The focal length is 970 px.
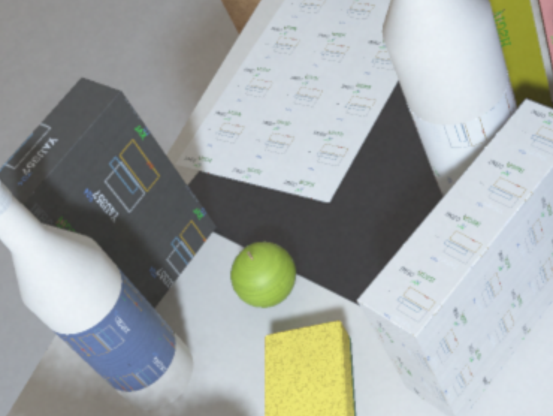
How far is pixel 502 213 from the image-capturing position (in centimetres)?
73.1

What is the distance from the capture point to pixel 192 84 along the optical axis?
2.622 metres

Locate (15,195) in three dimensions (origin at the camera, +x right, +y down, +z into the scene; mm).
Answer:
(-224, -11, 836)

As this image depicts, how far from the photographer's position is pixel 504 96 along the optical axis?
0.796 meters

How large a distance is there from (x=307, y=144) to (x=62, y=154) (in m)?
0.306

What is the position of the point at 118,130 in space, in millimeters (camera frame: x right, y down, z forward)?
(-144, -70, 883)

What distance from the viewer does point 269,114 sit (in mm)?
1105

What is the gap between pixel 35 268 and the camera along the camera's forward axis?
0.770m

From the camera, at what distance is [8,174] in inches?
33.69

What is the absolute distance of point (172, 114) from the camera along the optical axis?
2.578 m

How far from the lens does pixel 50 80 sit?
2.862m

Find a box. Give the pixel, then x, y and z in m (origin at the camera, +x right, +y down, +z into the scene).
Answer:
(109, 187), at (-0.154, -0.019, 0.896)

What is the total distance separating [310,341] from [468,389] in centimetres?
15.0

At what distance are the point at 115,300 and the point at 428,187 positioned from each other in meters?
0.335
